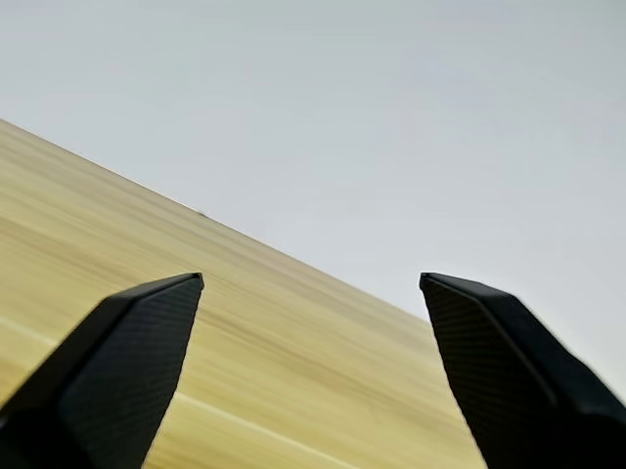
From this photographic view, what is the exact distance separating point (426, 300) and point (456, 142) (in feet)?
2.10

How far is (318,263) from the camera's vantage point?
0.69m

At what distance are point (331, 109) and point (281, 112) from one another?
0.10 m

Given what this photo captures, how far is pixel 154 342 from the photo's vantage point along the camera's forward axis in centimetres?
7.3

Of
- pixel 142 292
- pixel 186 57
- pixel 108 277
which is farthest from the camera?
pixel 186 57

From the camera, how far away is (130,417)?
0.06 m

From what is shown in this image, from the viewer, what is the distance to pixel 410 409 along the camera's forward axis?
323 millimetres

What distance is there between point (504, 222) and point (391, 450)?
609 mm

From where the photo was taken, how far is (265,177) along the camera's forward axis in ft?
2.10

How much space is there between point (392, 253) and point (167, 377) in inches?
25.37

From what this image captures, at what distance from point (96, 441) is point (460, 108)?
0.73m

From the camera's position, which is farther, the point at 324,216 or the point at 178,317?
the point at 324,216

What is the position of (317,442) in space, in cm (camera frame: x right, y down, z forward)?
(0.3, 13.5, 21.1)

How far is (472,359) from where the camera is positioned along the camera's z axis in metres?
0.07

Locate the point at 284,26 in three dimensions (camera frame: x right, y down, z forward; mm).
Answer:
(-56, -434, 571)

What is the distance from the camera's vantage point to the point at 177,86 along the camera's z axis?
0.60 metres

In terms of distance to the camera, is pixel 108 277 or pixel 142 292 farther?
pixel 108 277

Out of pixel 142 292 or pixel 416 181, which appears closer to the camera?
pixel 142 292

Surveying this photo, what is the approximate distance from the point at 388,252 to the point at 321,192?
207mm

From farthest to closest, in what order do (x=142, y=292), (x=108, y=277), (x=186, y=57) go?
(x=186, y=57)
(x=108, y=277)
(x=142, y=292)

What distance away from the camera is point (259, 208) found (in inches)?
25.89

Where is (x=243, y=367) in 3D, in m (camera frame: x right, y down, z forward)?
(-0.059, 0.098, 0.252)

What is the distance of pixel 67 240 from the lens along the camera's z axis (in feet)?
1.06
